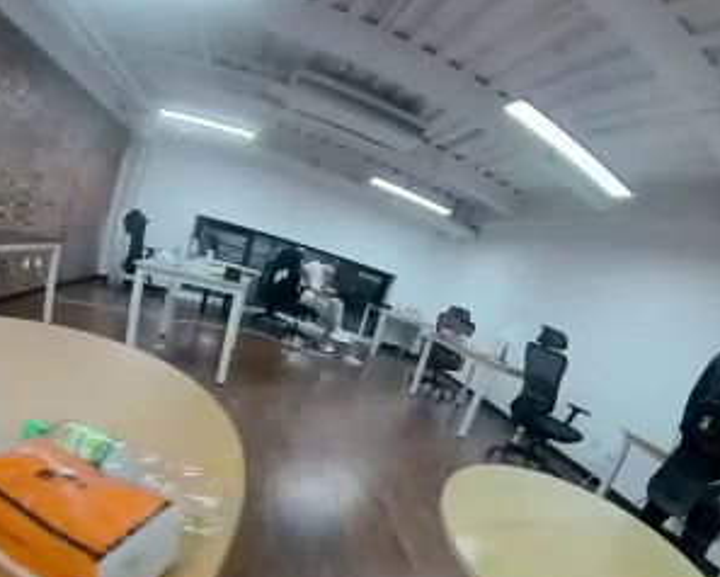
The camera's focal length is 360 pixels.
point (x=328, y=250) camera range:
5.89 m
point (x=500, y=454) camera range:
2.76 m
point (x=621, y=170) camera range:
3.16 m
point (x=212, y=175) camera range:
5.62 m
